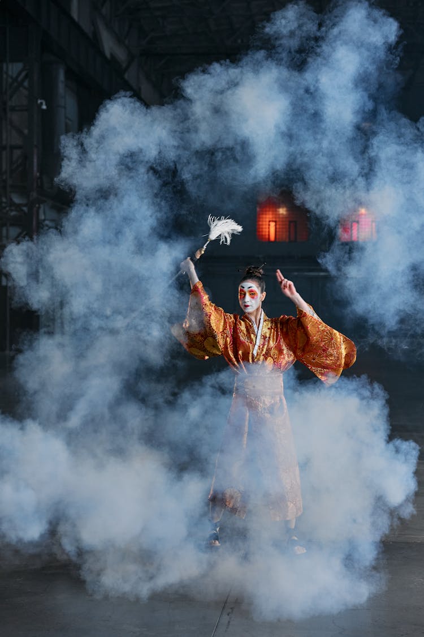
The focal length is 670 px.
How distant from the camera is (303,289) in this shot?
23.3 meters

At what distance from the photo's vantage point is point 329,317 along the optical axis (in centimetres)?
2292

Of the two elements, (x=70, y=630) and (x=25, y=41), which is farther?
(x=25, y=41)

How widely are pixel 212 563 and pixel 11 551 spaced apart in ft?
3.65

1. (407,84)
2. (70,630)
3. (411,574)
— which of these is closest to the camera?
(70,630)

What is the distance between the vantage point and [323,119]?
14.4 metres

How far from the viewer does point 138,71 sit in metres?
20.0

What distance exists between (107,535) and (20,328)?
11389 mm

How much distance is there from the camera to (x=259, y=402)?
11.5 ft

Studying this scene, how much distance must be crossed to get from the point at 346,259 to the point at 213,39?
7.48 metres

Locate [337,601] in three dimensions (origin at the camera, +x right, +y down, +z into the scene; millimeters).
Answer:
(557, 1248, 2959)

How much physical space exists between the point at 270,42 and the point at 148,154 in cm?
564

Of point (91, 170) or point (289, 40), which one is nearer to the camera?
point (91, 170)

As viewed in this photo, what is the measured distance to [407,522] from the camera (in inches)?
160

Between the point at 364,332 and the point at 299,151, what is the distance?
7.13 m

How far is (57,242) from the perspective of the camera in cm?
1245

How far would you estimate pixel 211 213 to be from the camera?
20594 millimetres

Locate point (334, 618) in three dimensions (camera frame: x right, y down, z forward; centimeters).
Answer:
(51, 125, 280)

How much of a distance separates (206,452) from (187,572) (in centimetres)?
257

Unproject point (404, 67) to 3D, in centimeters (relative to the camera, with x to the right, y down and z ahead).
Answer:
(595, -774, 2067)

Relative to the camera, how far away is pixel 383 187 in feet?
48.3

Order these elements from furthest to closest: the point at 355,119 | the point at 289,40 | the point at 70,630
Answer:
the point at 355,119 → the point at 289,40 → the point at 70,630
